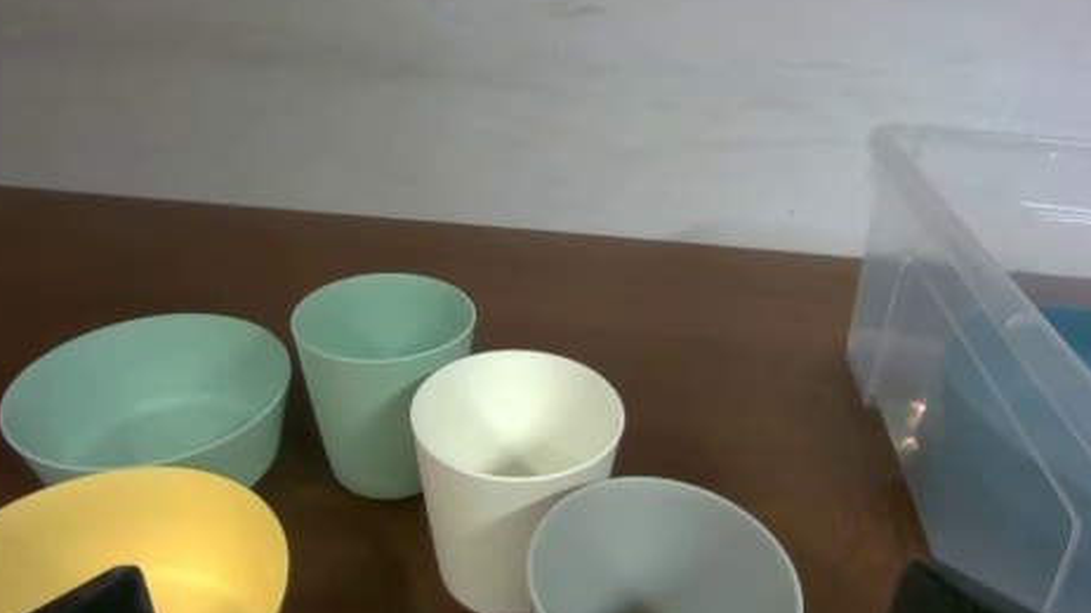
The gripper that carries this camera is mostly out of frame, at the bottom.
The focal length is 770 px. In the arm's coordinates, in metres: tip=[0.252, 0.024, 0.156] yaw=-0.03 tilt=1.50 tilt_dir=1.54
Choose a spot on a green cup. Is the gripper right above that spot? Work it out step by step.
Green cup: pixel (380, 328)
Where the gripper would land: below the image
Gap right in the image ≈ -0.068 m
Gap up in the image ≈ 0.258 m
Image right, in the arm's axes = (cos(yaw), sin(yaw)) = (cos(-0.03), sin(-0.03)) = (1.000, -0.030)
Image up, in the arm's axes = (-sin(yaw), cos(yaw)) = (0.030, 1.000)
Move = gap right × image right + gap up × image up = -0.068 × (1.000, -0.030) + 0.258 × (0.030, 1.000) = (-0.060, 0.260) m
New position = tip + move = (0.252, 0.024) + (-0.060, 0.260) = (0.192, 0.284) m
Distance to move = √((-0.060)² + 0.260²) = 0.267 m
Lined up (within 0.02 m)? 0.267 ≥ 0.02, so no
